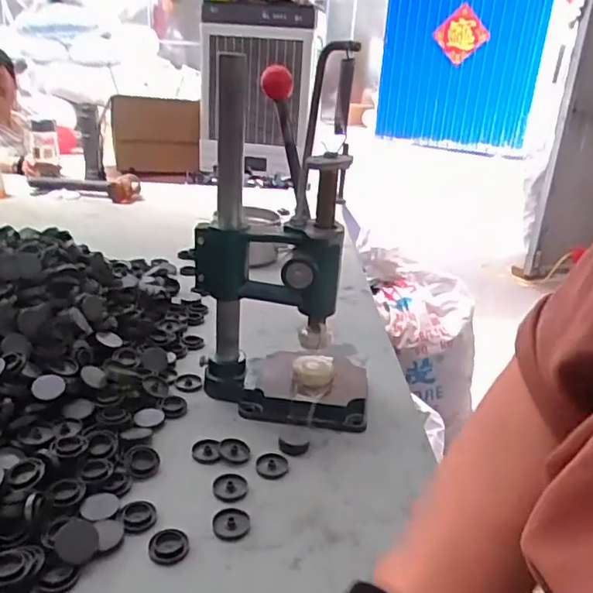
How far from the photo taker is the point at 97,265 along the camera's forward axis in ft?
2.76

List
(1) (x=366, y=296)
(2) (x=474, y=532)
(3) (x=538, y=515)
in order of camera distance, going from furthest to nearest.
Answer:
(1) (x=366, y=296) → (2) (x=474, y=532) → (3) (x=538, y=515)

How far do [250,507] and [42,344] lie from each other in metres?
0.30

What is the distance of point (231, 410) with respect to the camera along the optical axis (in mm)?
677

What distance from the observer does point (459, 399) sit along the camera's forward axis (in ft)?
5.33

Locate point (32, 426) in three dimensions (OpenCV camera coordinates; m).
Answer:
(-0.262, 0.129, 0.569)

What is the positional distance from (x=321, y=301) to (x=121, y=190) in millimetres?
1064

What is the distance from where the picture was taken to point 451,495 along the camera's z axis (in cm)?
26.2

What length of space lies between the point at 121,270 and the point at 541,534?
82.3cm

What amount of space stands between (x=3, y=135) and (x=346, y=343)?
1870mm

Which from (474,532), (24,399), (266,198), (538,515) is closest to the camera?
(538,515)

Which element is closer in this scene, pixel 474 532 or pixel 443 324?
pixel 474 532

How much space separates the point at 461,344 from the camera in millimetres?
1574

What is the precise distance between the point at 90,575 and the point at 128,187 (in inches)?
48.74

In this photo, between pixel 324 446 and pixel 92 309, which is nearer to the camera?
pixel 324 446

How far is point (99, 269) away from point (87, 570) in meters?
0.48

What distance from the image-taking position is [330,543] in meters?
0.50

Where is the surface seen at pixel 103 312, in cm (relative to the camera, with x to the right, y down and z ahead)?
(-25.4, 2.1, 75.4)

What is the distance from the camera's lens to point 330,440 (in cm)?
62.7

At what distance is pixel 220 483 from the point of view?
55.1 centimetres

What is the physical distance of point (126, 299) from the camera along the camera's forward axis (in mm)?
817

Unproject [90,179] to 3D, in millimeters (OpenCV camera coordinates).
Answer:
(-565, -322, 1576)

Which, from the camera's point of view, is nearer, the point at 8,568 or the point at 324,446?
the point at 8,568
